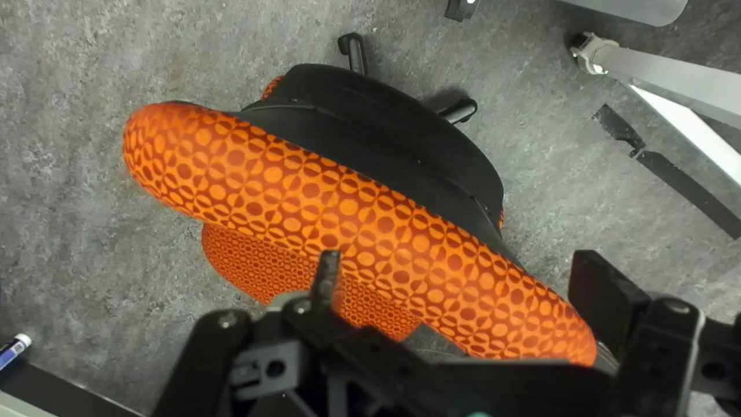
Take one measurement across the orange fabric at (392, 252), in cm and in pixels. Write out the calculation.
Physical size: about 43.6 cm
Edge pixels: (128, 122), (595, 353)
Apparent size = sqrt((595 - 128)^2 + (353 - 122)^2) = 521 px
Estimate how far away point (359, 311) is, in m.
0.812
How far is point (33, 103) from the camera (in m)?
1.331
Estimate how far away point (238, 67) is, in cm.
119.9
